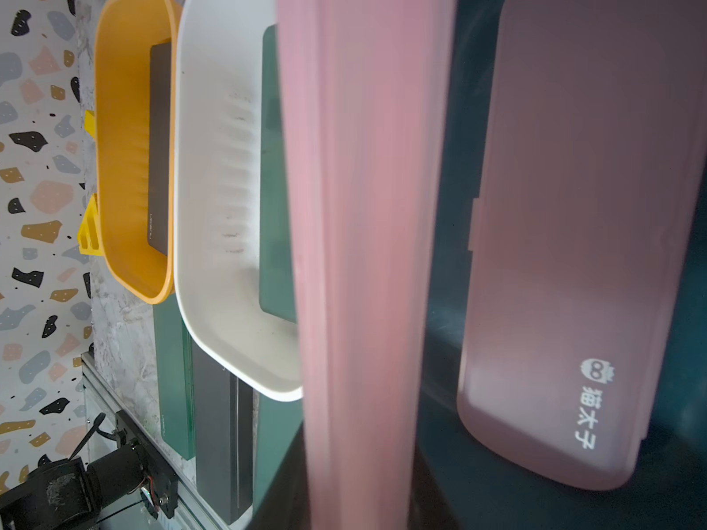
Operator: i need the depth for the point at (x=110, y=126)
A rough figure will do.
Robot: 31 cm
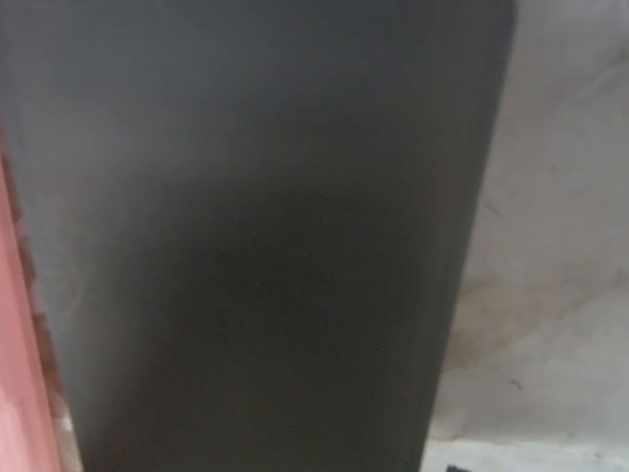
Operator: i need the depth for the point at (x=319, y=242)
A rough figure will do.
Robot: 6 cm
